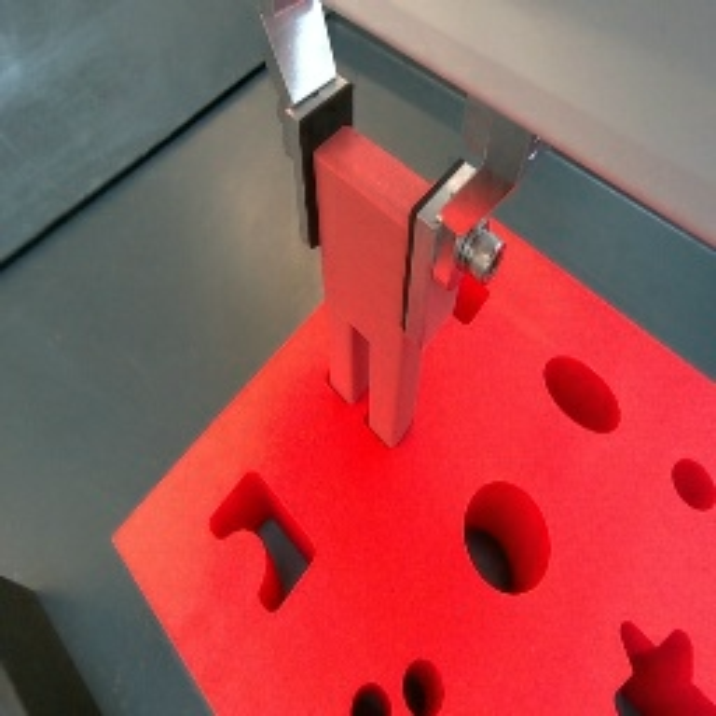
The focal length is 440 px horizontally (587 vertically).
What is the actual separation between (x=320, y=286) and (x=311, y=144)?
6.65 inches

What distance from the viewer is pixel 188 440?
25.2 centimetres

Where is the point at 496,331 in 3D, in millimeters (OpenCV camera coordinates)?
(75, -10, 223)

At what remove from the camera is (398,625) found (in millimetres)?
167

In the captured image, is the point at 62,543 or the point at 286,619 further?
the point at 62,543

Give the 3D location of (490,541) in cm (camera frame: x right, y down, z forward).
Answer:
(7.2, 7.1, 22.3)

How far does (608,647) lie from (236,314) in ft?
0.78

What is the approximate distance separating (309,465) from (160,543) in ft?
0.21

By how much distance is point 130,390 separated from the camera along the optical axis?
0.27m

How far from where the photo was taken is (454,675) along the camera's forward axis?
0.525 feet

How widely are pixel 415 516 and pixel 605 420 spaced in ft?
0.35

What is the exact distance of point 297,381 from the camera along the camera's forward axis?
0.21m

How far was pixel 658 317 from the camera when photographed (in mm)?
290

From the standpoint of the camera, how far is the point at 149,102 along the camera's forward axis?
0.35 metres

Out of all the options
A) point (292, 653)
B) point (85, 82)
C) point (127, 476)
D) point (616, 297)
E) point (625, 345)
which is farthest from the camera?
point (85, 82)

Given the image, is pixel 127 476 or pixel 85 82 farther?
pixel 85 82

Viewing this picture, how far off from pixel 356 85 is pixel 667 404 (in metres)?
0.30

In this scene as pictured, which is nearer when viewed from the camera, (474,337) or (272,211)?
(474,337)

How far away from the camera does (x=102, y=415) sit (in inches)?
10.16

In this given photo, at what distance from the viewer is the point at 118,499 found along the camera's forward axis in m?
0.24

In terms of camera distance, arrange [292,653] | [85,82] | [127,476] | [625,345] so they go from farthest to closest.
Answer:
1. [85,82]
2. [127,476]
3. [625,345]
4. [292,653]

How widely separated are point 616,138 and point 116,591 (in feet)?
0.81

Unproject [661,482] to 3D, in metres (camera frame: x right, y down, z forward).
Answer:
(0.137, 0.041, 0.190)
